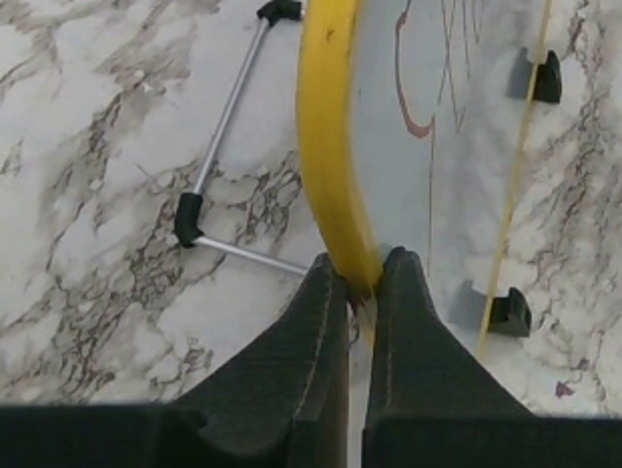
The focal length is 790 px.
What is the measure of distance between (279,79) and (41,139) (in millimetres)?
121

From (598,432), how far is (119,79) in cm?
40.2

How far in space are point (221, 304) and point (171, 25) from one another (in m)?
0.160

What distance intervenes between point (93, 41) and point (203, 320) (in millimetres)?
163

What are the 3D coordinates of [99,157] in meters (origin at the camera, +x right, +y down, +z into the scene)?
(-0.101, -0.037, 0.392)

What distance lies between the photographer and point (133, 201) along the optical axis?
1.261 ft

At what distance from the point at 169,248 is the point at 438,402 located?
12.05 inches

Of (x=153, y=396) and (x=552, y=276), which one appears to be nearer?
(x=153, y=396)

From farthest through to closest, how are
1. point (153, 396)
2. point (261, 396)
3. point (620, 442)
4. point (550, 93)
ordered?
point (550, 93) > point (153, 396) > point (261, 396) > point (620, 442)

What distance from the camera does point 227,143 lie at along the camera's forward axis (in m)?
0.400

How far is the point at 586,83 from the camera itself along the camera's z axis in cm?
44.1

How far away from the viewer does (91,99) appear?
40.5cm

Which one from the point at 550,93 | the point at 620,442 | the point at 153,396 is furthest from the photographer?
the point at 550,93

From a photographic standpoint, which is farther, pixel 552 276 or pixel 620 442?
pixel 552 276

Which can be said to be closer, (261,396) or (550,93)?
(261,396)

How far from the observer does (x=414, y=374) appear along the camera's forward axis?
0.292 feet

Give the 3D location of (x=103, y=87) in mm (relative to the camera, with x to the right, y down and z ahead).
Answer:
(-104, -75, 408)

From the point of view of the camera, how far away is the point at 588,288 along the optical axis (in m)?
0.388

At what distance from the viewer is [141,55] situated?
1.371ft

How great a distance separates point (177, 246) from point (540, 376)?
181mm

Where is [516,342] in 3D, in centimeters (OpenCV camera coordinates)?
(9.9, 5.2, 37.4)

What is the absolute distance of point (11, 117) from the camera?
0.396 metres

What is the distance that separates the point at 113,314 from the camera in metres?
0.362
